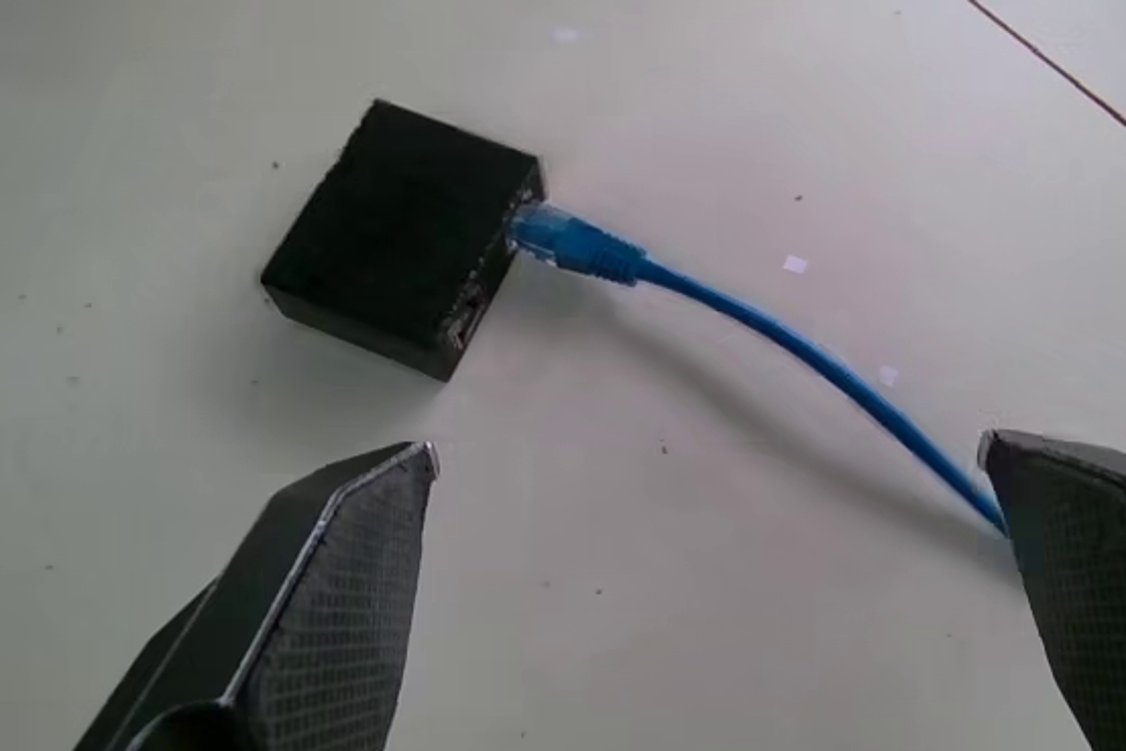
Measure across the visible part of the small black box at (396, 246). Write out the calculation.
True span ≈ 5.8 cm
Opposite edges: (351, 340), (455, 128)
Apparent span = √((455 - 351)² + (340 - 128)²) = 236 px
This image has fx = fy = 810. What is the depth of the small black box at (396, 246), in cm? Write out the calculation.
Depth = focal length · true span / apparent span = 810 · 5.8 / 236 = 19.9 cm
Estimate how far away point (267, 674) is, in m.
0.059
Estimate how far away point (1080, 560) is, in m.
0.081
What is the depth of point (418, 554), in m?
0.096
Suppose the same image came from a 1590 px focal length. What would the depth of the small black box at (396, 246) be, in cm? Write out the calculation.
Depth = focal length · true span / apparent span = 1590 · 5.8 / 236 = 39.1 cm
